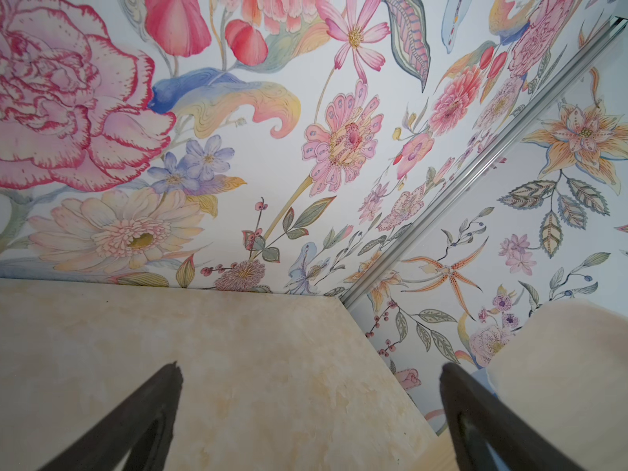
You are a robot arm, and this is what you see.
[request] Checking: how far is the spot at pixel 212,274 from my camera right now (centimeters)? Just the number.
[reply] 37.9
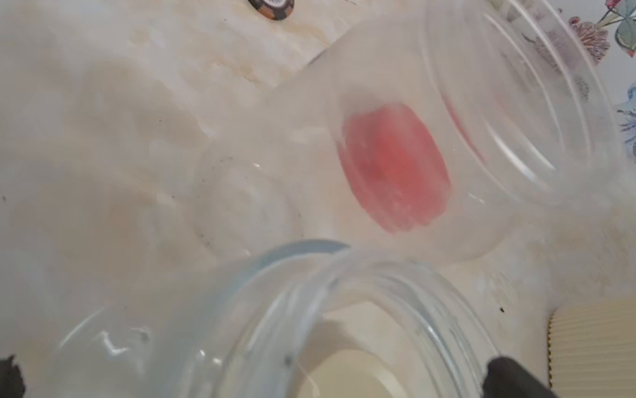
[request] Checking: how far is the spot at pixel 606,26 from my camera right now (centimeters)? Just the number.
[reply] 54.3
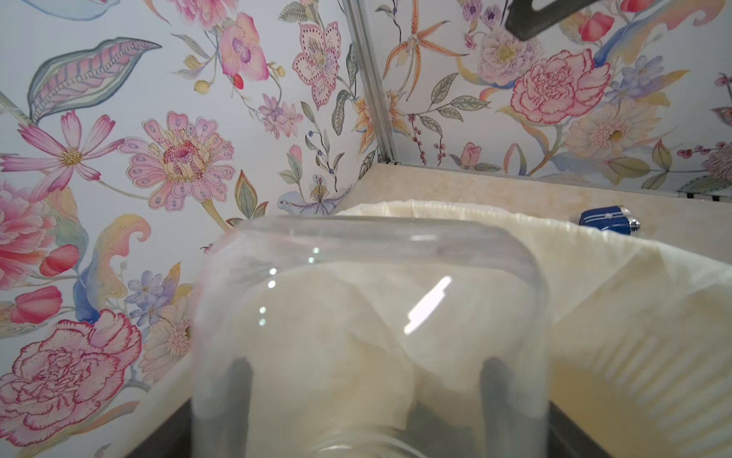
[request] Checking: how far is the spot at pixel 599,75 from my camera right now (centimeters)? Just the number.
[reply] 47.7
